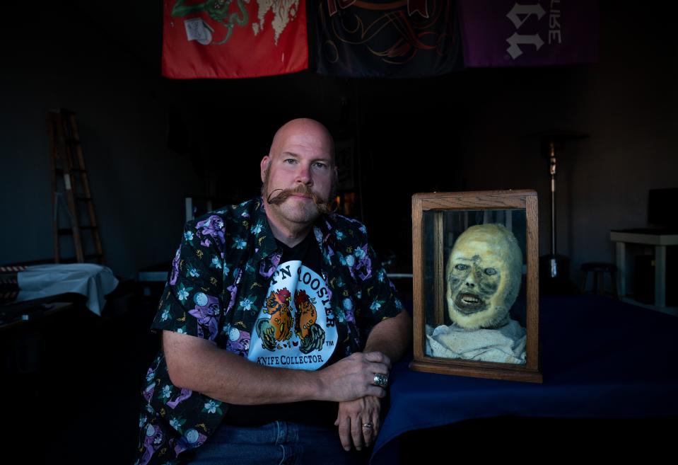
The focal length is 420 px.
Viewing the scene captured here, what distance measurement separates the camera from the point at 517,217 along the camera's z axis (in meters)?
0.86

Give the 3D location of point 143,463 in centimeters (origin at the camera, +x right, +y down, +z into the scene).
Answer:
(-50, 59, 108)

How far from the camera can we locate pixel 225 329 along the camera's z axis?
113cm

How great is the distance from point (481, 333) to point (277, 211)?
0.68 m

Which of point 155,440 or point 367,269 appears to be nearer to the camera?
point 155,440

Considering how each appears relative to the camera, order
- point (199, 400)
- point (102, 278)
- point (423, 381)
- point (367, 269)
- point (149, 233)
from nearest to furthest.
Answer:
point (423, 381) → point (199, 400) → point (367, 269) → point (102, 278) → point (149, 233)

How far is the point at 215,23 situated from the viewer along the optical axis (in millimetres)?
2514

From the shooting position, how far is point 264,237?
4.00 feet

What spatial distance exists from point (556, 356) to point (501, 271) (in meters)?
0.29

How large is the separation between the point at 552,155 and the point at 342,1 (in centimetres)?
307

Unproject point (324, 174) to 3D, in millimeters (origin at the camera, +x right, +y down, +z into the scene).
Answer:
(-47, -182, 1317)

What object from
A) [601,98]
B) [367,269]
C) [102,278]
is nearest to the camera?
[367,269]

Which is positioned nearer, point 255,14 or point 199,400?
point 199,400

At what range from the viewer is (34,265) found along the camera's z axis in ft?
11.6

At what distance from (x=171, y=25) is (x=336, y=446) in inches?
97.7

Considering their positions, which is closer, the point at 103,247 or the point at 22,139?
the point at 22,139

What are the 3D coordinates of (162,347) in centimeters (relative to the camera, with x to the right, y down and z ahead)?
(-47, 31, 112)

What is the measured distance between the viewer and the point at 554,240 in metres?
4.51

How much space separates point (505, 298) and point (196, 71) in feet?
7.68

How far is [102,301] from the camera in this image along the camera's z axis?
11.1 ft

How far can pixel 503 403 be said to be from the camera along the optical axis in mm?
820

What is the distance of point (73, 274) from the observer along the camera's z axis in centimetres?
316

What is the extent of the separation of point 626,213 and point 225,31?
4.02 m
